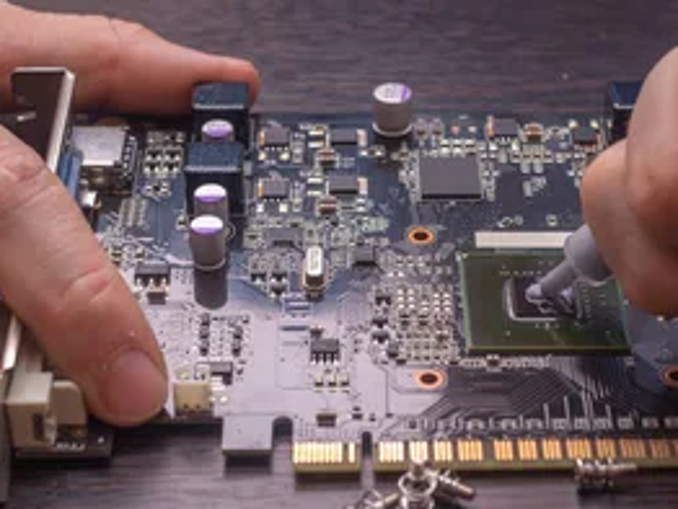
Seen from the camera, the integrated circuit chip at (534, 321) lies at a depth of 0.41 metres.
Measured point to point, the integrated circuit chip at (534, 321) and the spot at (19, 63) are 0.12 metres apart.
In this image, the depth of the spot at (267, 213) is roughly 0.44 metres.
